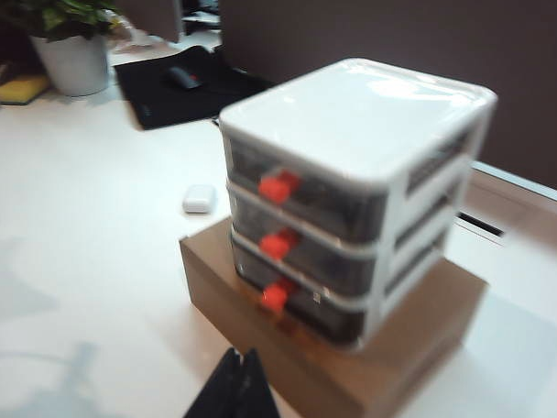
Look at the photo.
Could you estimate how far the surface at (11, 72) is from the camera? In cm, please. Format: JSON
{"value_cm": 100.3}
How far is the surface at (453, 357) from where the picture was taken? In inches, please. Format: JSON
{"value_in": 16.2}
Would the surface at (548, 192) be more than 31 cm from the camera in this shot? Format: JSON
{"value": true}
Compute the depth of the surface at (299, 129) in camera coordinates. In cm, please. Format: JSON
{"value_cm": 26.2}
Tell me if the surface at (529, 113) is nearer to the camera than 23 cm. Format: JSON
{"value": false}
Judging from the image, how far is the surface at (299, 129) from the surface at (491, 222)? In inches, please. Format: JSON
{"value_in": 16.9}
